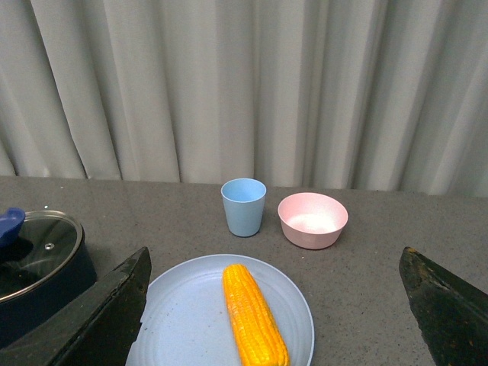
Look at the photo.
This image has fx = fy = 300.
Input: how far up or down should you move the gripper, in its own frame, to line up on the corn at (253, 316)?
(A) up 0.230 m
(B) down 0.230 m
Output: (B)
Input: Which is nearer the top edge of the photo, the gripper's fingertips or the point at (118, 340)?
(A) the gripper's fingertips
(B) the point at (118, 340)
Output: (A)
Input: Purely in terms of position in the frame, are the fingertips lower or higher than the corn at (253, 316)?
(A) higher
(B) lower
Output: (A)
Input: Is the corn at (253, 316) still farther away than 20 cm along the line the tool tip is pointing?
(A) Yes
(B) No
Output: (B)
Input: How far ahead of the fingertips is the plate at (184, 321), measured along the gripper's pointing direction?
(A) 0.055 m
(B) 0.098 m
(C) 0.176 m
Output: (C)
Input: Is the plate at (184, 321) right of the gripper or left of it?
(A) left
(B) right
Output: (A)
